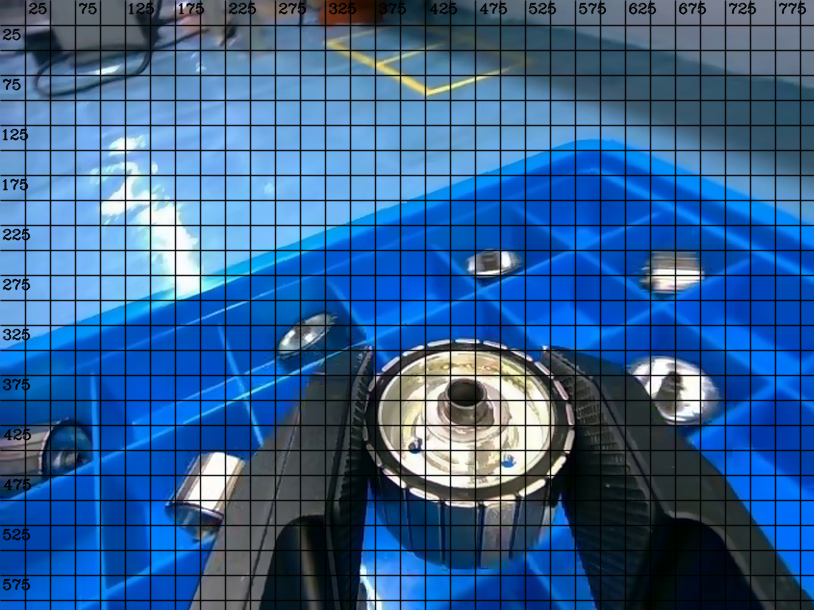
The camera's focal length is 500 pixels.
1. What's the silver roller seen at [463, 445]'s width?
3.0 cm.
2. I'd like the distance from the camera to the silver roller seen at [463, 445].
7.7 cm.
